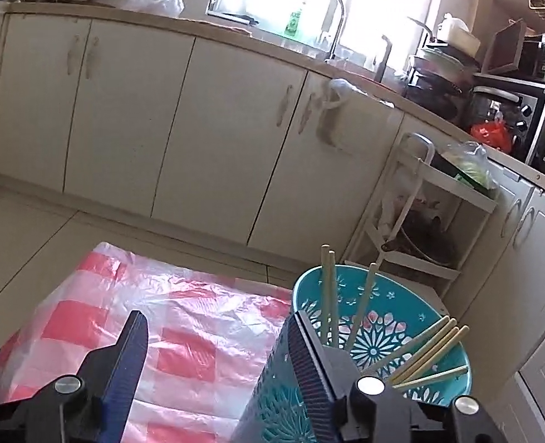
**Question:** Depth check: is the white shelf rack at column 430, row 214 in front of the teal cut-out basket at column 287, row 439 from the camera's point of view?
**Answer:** no

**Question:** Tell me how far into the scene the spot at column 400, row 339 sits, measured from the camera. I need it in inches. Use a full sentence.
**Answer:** In camera coordinates, the spot at column 400, row 339 has a depth of 9.8 in.

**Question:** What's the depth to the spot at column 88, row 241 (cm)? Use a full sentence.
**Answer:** Looking through the camera, the spot at column 88, row 241 is about 106.3 cm away.

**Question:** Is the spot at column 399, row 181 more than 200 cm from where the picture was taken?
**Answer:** no

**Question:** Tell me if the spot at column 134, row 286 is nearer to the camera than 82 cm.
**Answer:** yes

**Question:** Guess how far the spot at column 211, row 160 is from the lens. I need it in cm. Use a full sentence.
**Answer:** The spot at column 211, row 160 has a depth from the camera of 113.5 cm.

